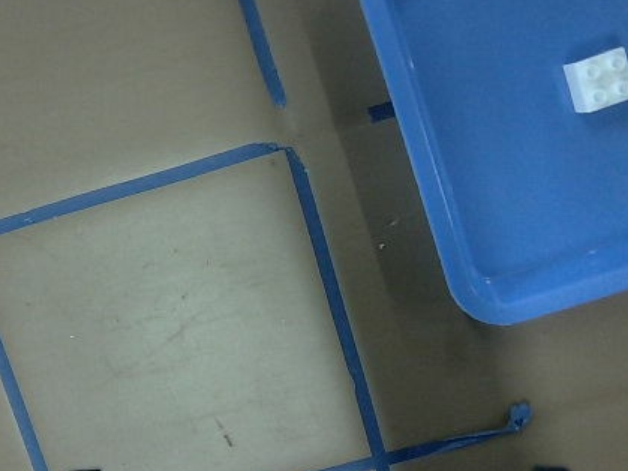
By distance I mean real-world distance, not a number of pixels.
How much is the distance from the spot at pixel column 561, row 420 to the spot at pixel column 352, row 389? Tell me briefly.
~150 millimetres
Find the distance between the spot at pixel column 438, row 344 and the spot at pixel column 80, row 437. Tell me briefly.
265 millimetres
Give me the depth of the spot at pixel column 65, row 78. Tell me briefly.
Around 449 millimetres.
Tell me the distance from the viewpoint to the spot at pixel column 517, row 459. Tell me briefly.
Approximately 514 millimetres.
If I'm looking through this camera, how far away is the spot at pixel column 80, row 437? Tell me briefly.
Looks like 495 millimetres.
What's the distance from my viewpoint to the spot at pixel column 561, row 420? Tell me briefly.
About 510 millimetres.
From where this photo was taken, how far away is the spot at pixel column 352, row 389? Tell me briefly.
Estimated at 498 millimetres.
depth from camera for the spot at pixel column 438, row 344
Tell me briefly.
Its depth is about 496 millimetres.
